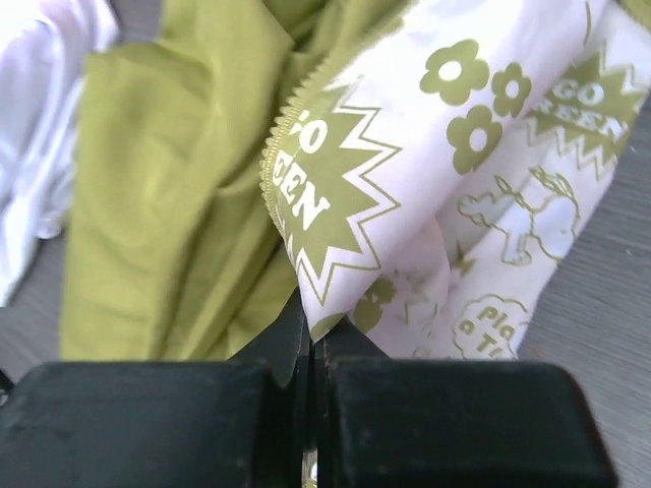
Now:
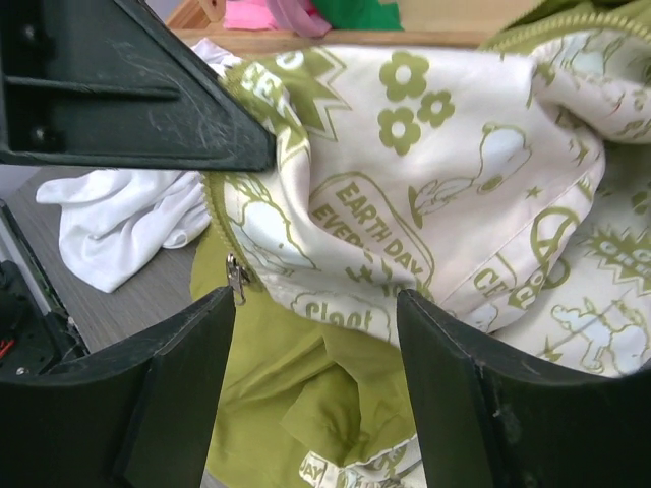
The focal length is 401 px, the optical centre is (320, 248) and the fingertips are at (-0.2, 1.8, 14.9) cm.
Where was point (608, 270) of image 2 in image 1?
[522, 130]
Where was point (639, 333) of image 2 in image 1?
[566, 204]
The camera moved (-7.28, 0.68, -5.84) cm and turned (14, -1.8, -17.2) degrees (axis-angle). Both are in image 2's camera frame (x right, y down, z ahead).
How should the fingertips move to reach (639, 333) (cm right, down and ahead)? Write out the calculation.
In image 1: (566, 204)
Lens distortion: small
Without the rotation = (566, 204) rotated by (-14, 1.8, 17.2) degrees = (577, 382)
Disparity in x = 577 - 639 = -62 px
Pixels from centre = 577 - 320 = 257 px
Depth = (focal length * move right - pixels from centre * move ahead) / disparity = (401 * (-7.28) - 257 * (-5.84)) / (-62) = (-2919.28 - (-1500.88)) / (-62) = -1418.4 / (-62) = 22.9 cm
Right of the camera ~ 18.5 cm
Down from the camera ~ 4.9 cm
From the fingertips = (right, down, depth) - fingertips = (18.5, 4.9, 22.9) - (-0.2, 1.8, 14.9) = (18.7, 3.1, 8.0) cm
If I closed now, would that point be between the fingertips? no
